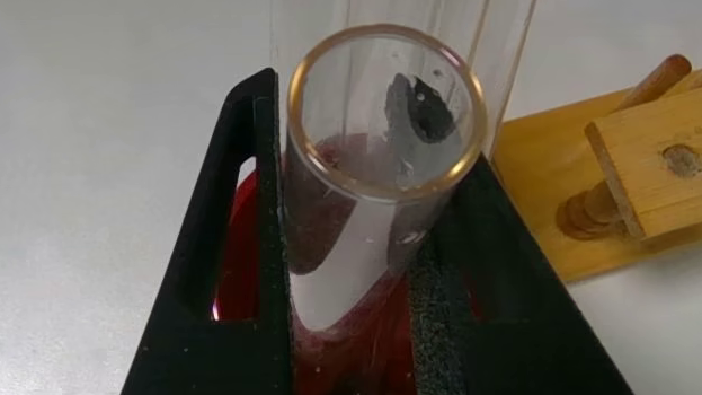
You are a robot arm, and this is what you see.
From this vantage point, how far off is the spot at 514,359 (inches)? 3.1 in.
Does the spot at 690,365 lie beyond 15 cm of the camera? Yes.
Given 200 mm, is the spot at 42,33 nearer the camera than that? No.
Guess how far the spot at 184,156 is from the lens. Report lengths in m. 0.287 m.
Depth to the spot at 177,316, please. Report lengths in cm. 8.3 cm.
